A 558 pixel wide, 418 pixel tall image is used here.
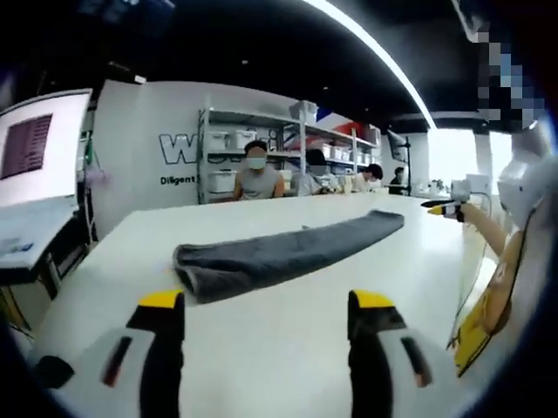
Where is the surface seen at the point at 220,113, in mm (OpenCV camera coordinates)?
(-749, -1327, 2213)

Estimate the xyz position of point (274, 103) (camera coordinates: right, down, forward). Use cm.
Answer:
(-0.8, -198.4, 301.4)

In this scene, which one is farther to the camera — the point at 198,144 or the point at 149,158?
the point at 198,144

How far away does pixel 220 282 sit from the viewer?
225mm

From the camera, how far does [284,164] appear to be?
310.1 cm

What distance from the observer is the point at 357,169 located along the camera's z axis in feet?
13.974

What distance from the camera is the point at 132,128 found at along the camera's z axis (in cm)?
183.8

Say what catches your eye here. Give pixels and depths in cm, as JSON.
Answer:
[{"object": "long dark grey towel", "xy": [279, 252], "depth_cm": 33.8}, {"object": "white tabletop", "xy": [261, 366], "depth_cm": 12.0}]

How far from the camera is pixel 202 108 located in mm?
2378

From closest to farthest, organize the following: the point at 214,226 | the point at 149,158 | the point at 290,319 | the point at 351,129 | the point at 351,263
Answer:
the point at 290,319, the point at 351,263, the point at 214,226, the point at 149,158, the point at 351,129

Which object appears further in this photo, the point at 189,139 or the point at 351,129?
the point at 351,129

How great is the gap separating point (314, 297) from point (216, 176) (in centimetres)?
231.8

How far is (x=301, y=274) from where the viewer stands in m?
0.288

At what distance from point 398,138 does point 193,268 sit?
252.5 cm

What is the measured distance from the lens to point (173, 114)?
2.161 metres

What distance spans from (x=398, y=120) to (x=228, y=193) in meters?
5.519

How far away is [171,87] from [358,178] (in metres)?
3.165

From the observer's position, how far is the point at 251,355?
0.133 metres
